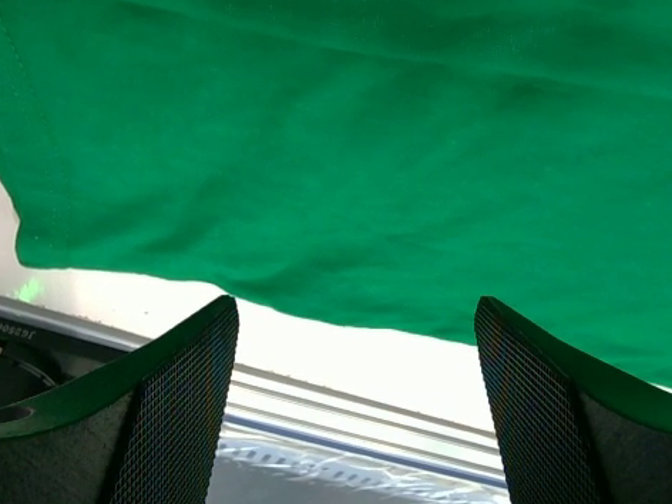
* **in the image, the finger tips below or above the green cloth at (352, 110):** Below.
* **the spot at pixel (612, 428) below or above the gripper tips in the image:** Below.
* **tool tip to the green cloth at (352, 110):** 66 mm.
